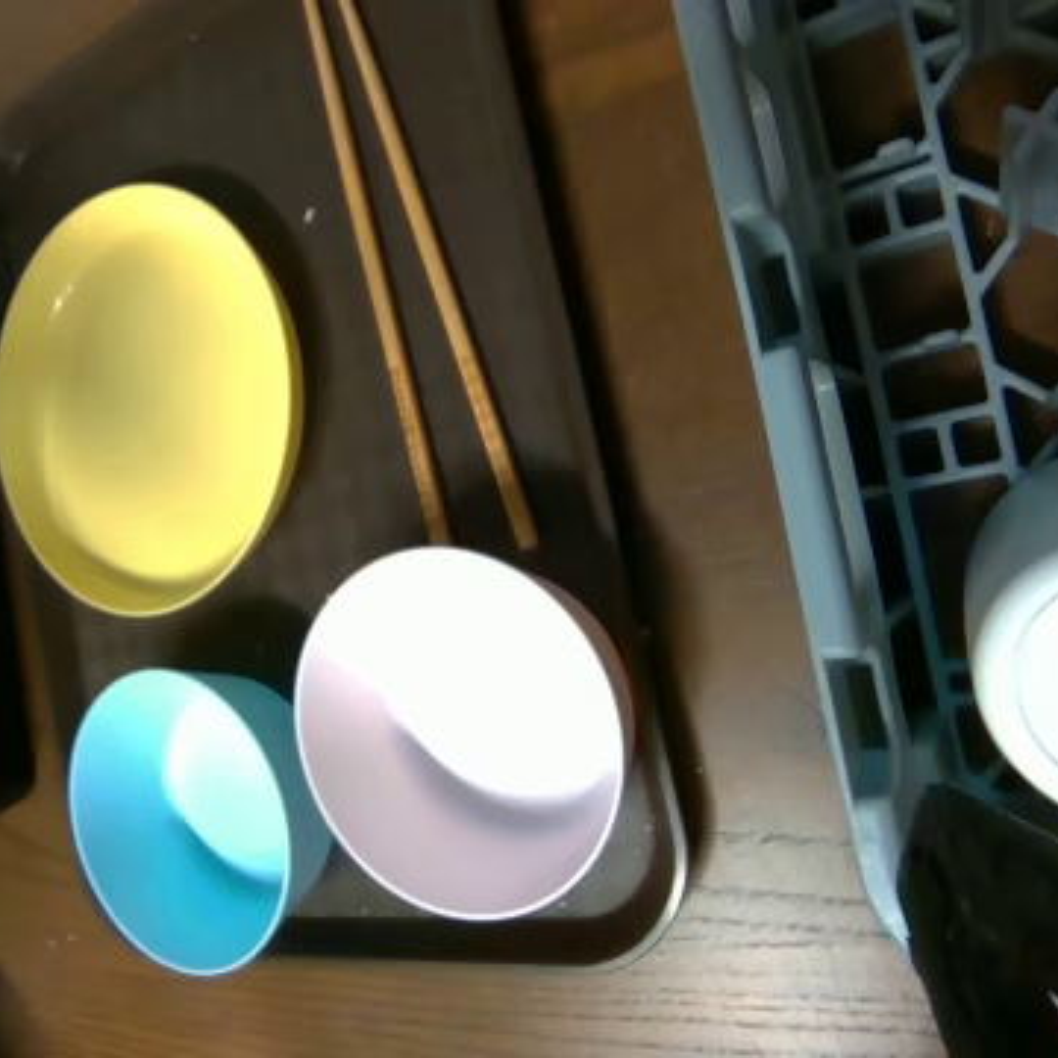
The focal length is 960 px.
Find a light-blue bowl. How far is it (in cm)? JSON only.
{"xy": [201, 833], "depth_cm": 42.4}
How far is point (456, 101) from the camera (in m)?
0.342
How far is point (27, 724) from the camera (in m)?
0.490
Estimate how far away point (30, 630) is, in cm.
48.5
